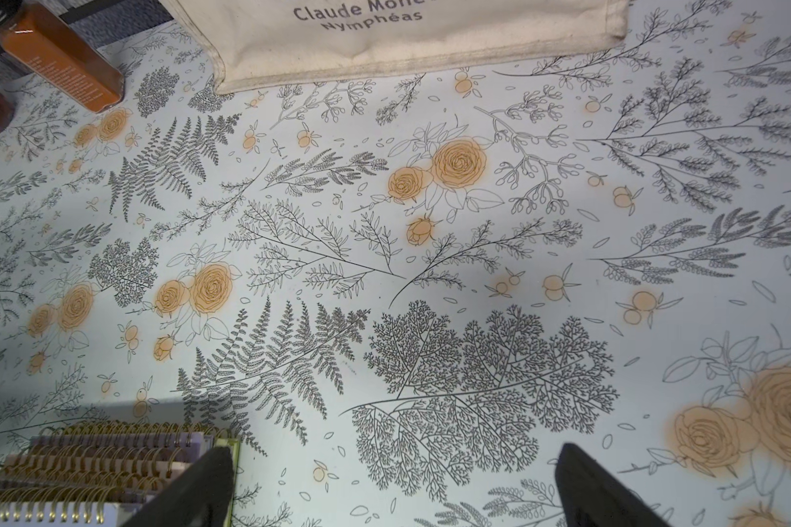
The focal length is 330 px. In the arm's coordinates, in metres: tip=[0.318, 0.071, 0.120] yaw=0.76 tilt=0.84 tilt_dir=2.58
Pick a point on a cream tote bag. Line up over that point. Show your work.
Cream tote bag: at (277, 30)
Where the gripper would land: (439, 433)
Offset right in the image ≈ -0.117 m
Offset up in the image ≈ 0.289 m
Image right, in the arm's axes = (cos(yaw), sin(yaw)) = (cos(0.76), sin(0.76)) = (0.725, 0.689)
Image up, in the arm's axes = (-sin(yaw), cos(yaw)) = (-0.689, 0.725)
Move = offset right × image right + offset up × image up = -0.117 × (0.725, 0.689) + 0.289 × (-0.689, 0.725) = (-0.284, 0.129) m
Target = tip + move = (0.318, 0.071) + (-0.284, 0.129) = (0.034, 0.200) m
Distance to move = √((-0.284)² + 0.129²) = 0.312 m
Lined up already (within 0.02 m)? 0.312 ≥ 0.02, so no
